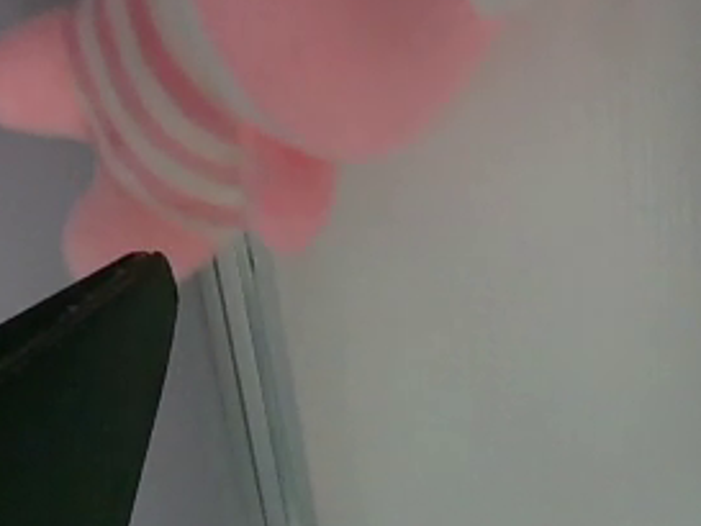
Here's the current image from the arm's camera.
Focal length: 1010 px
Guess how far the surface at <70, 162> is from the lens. 38.9 centimeters.
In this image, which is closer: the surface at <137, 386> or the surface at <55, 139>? The surface at <137, 386>.
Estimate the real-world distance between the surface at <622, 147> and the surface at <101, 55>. 14.8 centimeters.
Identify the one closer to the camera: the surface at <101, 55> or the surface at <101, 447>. The surface at <101, 447>.
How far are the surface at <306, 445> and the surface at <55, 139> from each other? 15.1 centimeters.
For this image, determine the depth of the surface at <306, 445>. 40.5 centimeters.
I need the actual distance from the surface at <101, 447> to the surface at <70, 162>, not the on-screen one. 28.1 centimeters.
